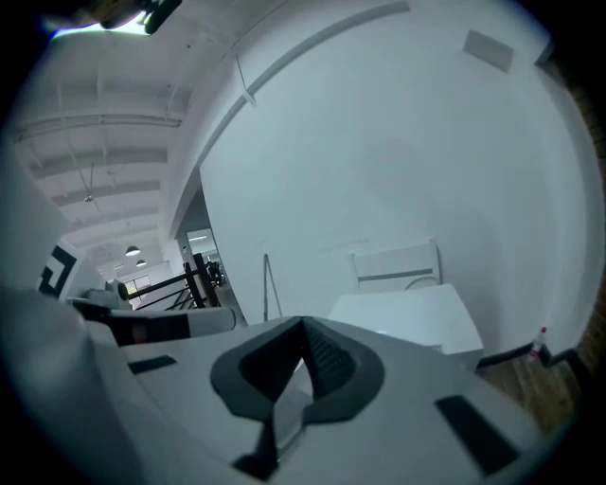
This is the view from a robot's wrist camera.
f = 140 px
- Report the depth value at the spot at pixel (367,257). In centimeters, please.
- 58.0 centimeters
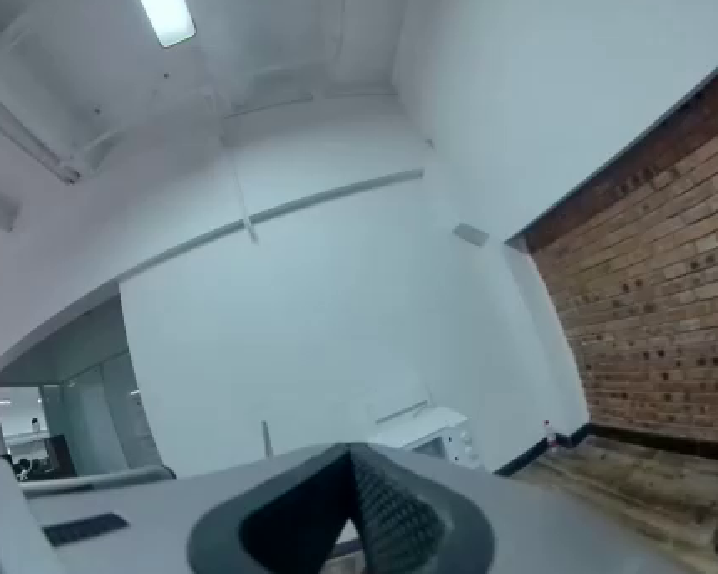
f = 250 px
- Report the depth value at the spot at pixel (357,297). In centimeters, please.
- 144.2 centimeters
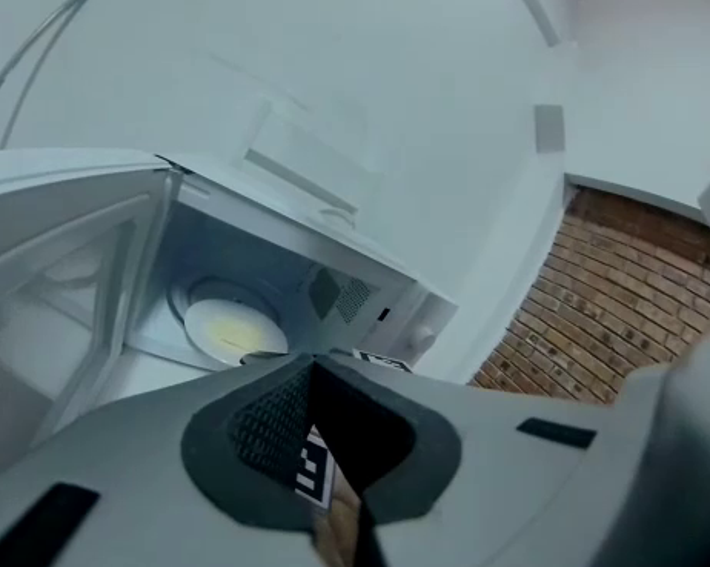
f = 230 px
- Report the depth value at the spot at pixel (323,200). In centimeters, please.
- 54.4 centimeters
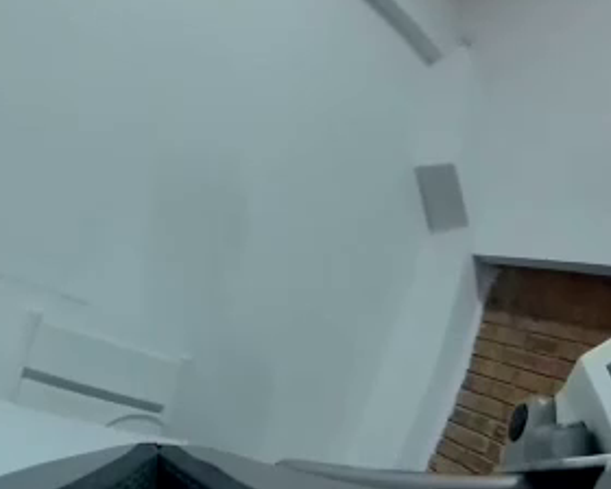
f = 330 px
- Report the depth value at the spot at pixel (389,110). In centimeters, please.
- 111.8 centimeters
